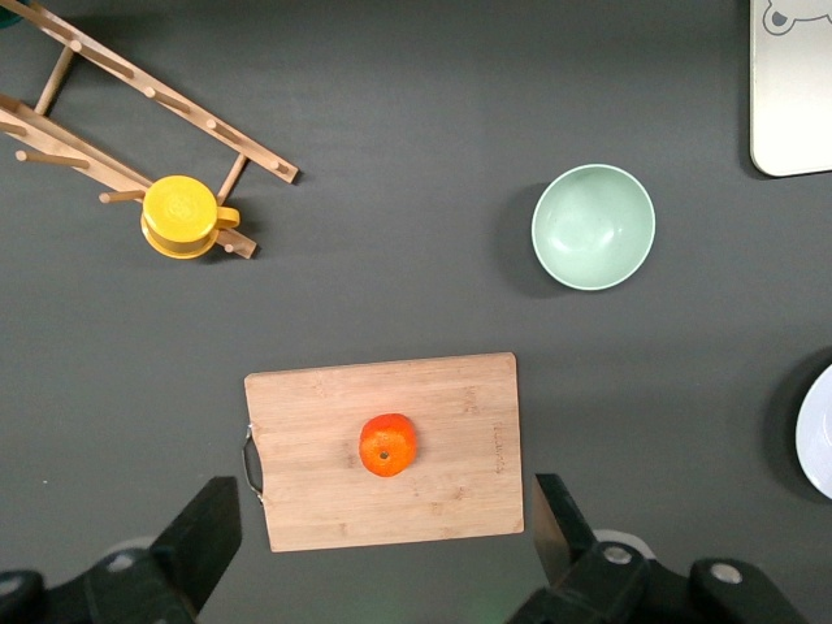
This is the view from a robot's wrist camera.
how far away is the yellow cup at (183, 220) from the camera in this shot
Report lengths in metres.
0.484 m
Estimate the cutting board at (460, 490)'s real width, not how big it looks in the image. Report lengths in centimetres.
32.4 cm
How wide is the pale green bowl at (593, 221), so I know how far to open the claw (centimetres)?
13.3 cm
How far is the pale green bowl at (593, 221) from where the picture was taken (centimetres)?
58.1 cm
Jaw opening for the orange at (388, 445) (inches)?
2.6 in
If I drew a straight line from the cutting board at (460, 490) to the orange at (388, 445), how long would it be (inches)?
5.4 in
